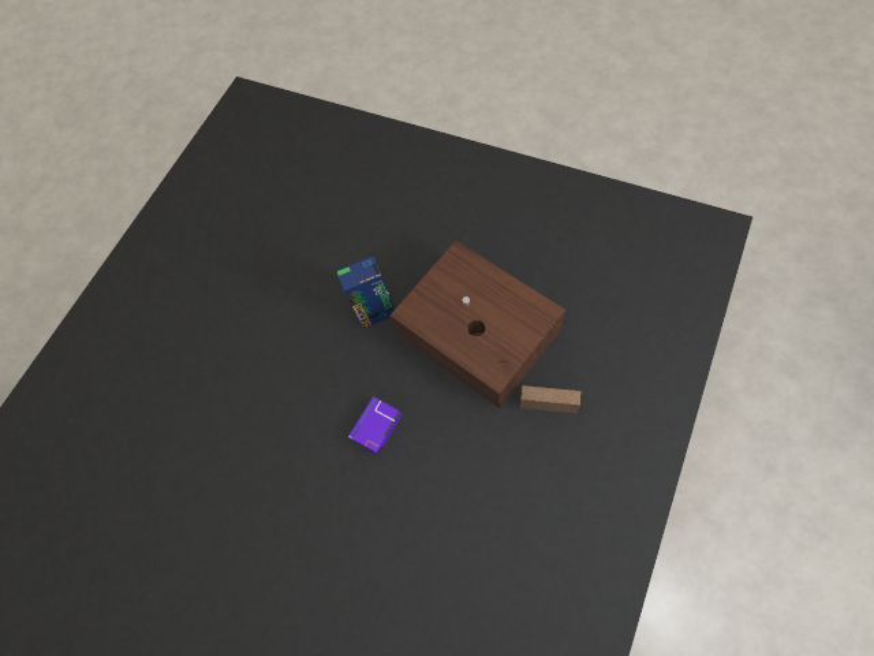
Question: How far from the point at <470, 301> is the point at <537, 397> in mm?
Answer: 157

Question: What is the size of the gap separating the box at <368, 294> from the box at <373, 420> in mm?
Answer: 114

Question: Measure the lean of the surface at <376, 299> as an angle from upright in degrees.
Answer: 0

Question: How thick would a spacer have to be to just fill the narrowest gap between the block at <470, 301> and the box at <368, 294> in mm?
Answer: 22

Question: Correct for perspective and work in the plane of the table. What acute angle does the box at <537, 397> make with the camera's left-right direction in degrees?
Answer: 8

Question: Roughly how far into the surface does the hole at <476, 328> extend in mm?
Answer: 42

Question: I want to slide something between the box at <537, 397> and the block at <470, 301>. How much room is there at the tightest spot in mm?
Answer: 12

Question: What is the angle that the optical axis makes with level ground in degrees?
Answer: 66

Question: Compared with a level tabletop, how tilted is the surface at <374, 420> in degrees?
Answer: 0

